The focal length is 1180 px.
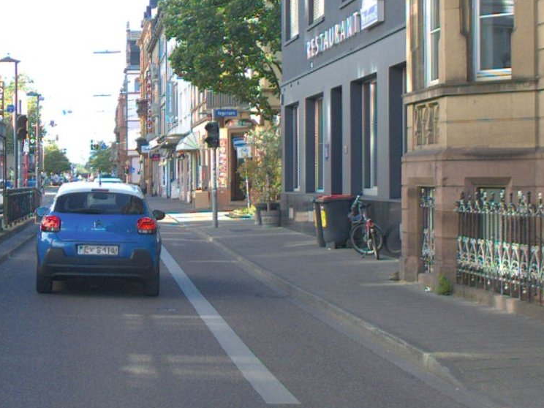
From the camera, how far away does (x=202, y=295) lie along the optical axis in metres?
15.9

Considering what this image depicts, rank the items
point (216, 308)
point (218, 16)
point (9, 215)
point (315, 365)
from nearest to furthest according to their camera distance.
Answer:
1. point (315, 365)
2. point (216, 308)
3. point (9, 215)
4. point (218, 16)

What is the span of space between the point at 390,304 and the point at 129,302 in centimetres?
318

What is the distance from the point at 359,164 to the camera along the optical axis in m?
25.7

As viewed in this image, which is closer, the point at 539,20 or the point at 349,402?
the point at 349,402

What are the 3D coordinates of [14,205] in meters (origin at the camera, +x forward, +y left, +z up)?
(31.08, 6.85, -0.05)

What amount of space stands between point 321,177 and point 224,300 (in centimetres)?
1578

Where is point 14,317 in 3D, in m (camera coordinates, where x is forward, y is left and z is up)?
(12.72, 2.80, -1.19)

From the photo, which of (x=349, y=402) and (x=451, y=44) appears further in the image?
(x=451, y=44)

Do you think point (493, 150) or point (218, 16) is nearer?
point (493, 150)

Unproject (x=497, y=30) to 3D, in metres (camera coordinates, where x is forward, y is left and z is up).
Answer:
(19.16, -3.53, 2.62)

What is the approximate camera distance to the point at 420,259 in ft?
57.0

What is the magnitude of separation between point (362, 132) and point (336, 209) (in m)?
1.84

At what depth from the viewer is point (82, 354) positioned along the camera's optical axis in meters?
10.5

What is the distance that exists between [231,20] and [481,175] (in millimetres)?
28384

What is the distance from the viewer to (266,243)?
81.2 ft

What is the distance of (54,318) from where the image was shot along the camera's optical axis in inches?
501

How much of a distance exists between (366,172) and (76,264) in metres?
11.6

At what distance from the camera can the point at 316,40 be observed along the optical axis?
2943 cm

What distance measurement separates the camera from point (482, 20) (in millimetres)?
18296

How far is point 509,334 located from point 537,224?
3.77m

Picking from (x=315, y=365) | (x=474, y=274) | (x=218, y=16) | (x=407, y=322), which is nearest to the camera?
(x=315, y=365)

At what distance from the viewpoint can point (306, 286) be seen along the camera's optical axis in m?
16.5
